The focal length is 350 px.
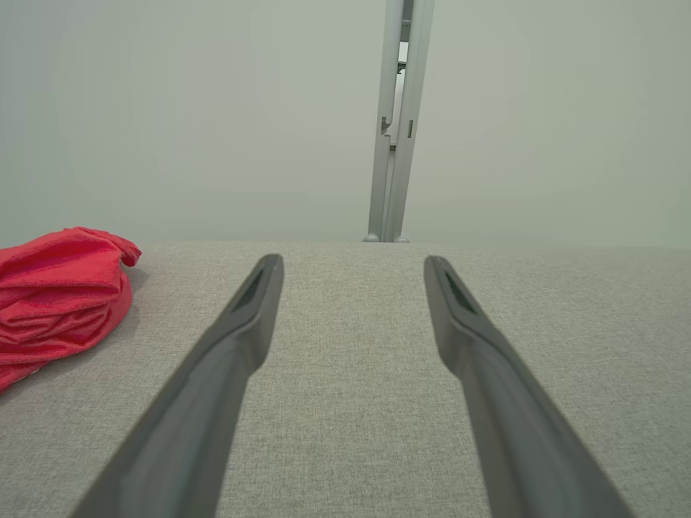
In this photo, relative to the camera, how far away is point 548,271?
16.99 inches

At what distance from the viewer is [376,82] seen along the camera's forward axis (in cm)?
66.3

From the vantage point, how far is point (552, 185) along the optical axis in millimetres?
775

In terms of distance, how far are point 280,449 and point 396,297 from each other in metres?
0.184

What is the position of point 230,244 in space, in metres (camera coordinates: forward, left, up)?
(0.462, 0.152, 0.020)

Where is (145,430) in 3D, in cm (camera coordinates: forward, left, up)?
(5.7, 3.3, -2.8)

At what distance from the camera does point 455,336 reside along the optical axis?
8.2cm

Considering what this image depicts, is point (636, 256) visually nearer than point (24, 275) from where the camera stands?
No

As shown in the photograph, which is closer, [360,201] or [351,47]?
[351,47]

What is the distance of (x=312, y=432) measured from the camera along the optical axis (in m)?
0.226

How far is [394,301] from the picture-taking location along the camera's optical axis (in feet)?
1.154

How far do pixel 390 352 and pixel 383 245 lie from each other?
0.741ft

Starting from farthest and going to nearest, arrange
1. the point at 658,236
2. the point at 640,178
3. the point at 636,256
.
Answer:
the point at 658,236, the point at 640,178, the point at 636,256

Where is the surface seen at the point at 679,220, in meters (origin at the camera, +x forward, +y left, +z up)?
(0.841, -0.819, 0.094)

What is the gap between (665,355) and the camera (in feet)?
1.001

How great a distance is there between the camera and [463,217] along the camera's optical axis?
0.799m

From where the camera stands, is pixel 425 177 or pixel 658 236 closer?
pixel 425 177

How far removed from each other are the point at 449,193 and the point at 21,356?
73.2 cm

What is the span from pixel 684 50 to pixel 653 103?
0.357 ft

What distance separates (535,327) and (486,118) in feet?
1.707

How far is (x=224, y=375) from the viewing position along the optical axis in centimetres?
6.8

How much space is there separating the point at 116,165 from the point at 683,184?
4.122 feet

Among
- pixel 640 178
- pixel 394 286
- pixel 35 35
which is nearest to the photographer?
pixel 394 286
